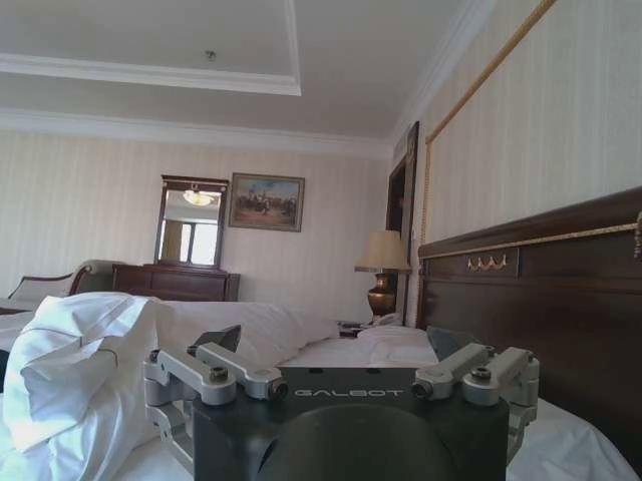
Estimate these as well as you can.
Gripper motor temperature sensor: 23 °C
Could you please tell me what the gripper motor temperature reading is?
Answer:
It is 23 °C.
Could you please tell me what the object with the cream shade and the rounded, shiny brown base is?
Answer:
It is a table lamp.
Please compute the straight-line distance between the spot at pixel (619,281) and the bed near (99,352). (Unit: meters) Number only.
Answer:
1.10
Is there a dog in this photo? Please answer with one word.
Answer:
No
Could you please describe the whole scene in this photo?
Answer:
The photo shows a bedroom with rumpled white bedding, a dark wooden headboard and pale striped walls. A lamp stands beside the bed, and a mirror and a framed painting are at the far wall. A robot gripper is visible in the foreground.
